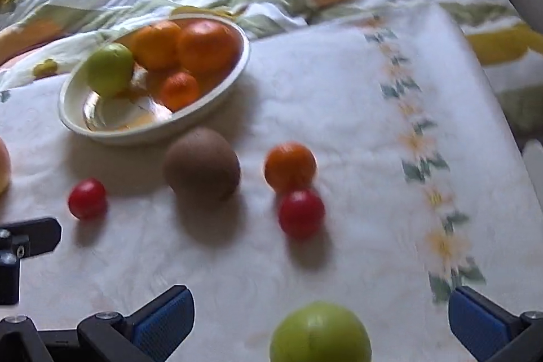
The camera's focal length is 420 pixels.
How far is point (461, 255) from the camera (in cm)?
26.4
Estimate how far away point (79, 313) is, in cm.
24.9
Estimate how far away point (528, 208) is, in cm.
27.3
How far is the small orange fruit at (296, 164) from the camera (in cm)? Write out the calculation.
Physical size ≈ 3.7 cm
Edges: (264, 172), (315, 160)
Apparent size = √((315 − 264)² + (172 − 160)²) = 52 px
Distance = focal length × physical size / apparent size = 420 × 3.7 / 52 = 29.9 cm
